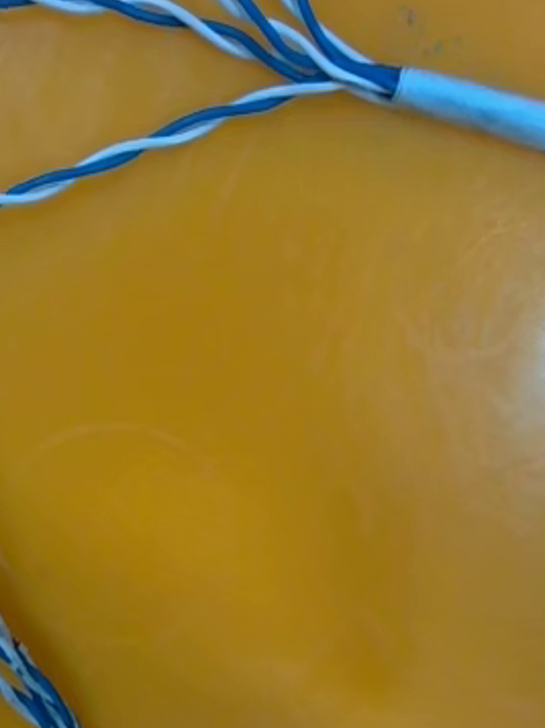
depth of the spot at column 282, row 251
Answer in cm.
approx. 10.3 cm
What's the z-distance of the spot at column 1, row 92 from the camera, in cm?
approx. 9.6 cm
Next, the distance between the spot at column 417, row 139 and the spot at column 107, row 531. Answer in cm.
approx. 6.3 cm
